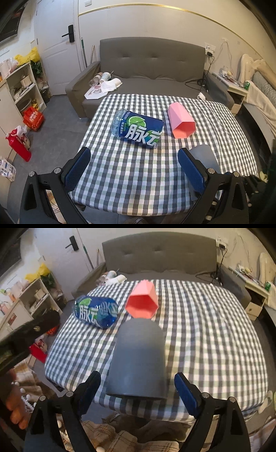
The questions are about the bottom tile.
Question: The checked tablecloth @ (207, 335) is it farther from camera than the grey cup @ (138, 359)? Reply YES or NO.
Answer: YES

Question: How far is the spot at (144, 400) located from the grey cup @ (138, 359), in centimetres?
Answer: It comes to 7.5 cm.

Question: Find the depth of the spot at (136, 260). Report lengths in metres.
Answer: Approximately 0.807 m.

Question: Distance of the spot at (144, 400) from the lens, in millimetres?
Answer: Looks like 140 mm.

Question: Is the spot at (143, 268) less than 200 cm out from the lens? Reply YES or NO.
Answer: YES

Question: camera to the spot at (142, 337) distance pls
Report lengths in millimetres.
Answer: About 123 mm from the camera.

